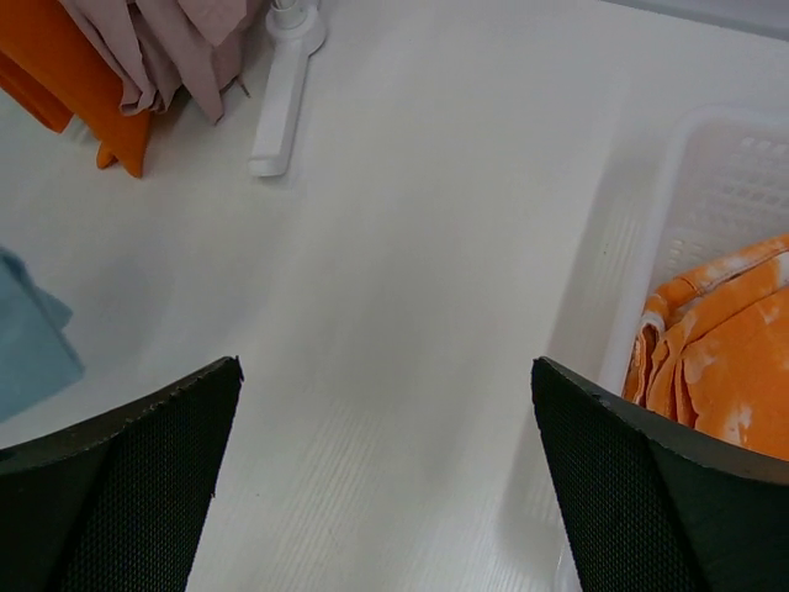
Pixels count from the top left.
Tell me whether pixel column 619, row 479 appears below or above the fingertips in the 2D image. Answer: Below
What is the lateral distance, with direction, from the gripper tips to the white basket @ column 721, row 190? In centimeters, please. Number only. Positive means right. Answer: 24.9
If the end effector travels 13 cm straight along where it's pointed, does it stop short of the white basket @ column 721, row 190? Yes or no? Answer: Yes
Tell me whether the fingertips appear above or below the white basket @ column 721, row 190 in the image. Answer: Below
